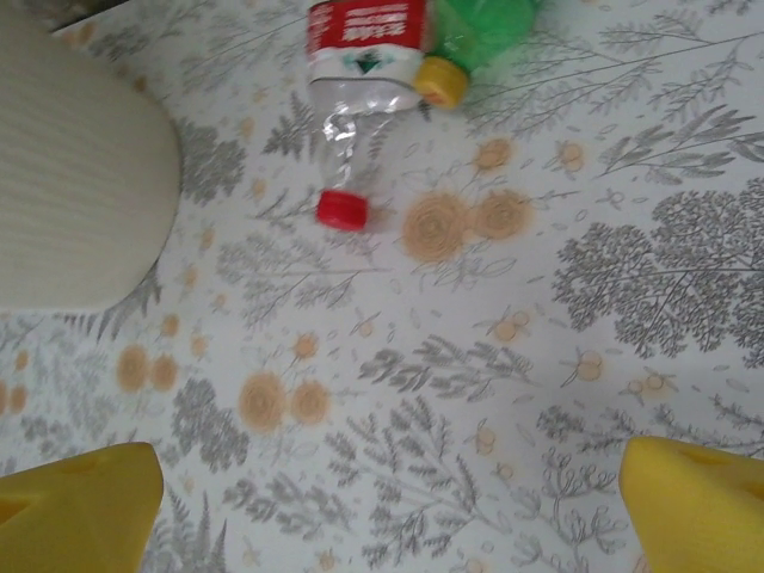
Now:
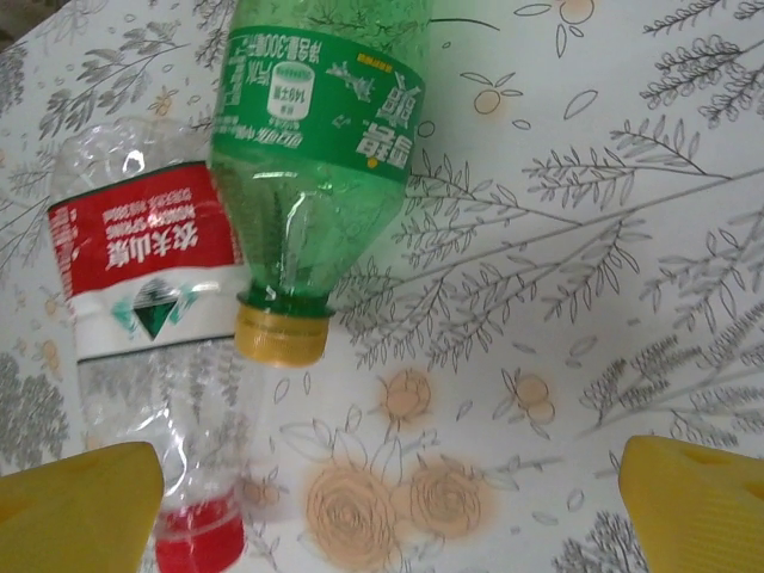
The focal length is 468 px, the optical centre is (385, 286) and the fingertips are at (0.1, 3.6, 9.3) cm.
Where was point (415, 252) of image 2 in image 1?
[522, 73]
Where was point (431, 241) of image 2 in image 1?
[533, 68]
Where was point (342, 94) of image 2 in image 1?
out of view
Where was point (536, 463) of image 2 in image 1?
[563, 194]
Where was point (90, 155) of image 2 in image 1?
out of view
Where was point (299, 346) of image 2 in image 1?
[453, 82]
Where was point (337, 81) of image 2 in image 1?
out of view
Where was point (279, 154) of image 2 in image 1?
out of view
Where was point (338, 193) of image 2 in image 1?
out of view
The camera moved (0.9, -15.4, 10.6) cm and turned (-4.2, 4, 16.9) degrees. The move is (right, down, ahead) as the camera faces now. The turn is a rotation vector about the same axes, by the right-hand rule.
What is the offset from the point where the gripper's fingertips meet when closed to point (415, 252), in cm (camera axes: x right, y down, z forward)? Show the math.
Match in image 1: (522, 73)
Lens distortion: small
Corrected for the turn = (522, 73) rotated by (4.2, -4, -16.9) degrees = (418, 7)
Parallax in y = 7 − 252 = -245 px
Pixels from centre = 7 − 286 = -279 px
Depth = (focal length × move down − pixels from centre × move ahead) / parallax = (468 × (-15.4) − (-279) × 10.6) / (-245) = (-7207.2 − (-2957.4)) / (-245) = -4249.8 / (-245) = 17.3 cm
Right of the camera = (x − centre x) × depth / focal length = (415 − 385) × 17.3 / 468 = 1.1 cm
Down from the camera = (y − centre y) × depth / focal length = (252 − 286) × 17.3 / 468 = -1.3 cm
Offset = (right, down, depth) − fingertips = (1.1, -1.3, 17.3) − (0.1, 3.6, 9.3) = (1.0, -4.9, 8.0) cm
Between the fingers? no
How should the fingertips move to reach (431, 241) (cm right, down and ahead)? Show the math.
Match in image 1: (533, 68)
Lens distortion: small
Corrected for the turn = (533, 68) rotated by (4.2, -4, -16.9) degrees = (427, -2)
Parallax in y = -2 − 241 = -243 px
Pixels from centre = -2 − 286 = -288 px
Depth = (focal length × move down − pixels from centre × move ahead) / parallax = (468 × (-15.4) − (-288) × 10.6) / (-243) = (-7207.2 − (-3052.8)) / (-243) = -4154.4 / (-243) = 17.1 cm
Right of the camera = (x − centre x) × depth / focal length = (431 − 385) × 17.1 / 468 = 1.7 cm
Down from the camera = (y − centre y) × depth / focal length = (241 − 286) × 17.1 / 468 = -1.6 cm
Offset = (right, down, depth) − fingertips = (1.7, -1.6, 17.1) − (0.1, 3.6, 9.3) = (1.6, -5.2, 7.8) cm
Between the fingers? no
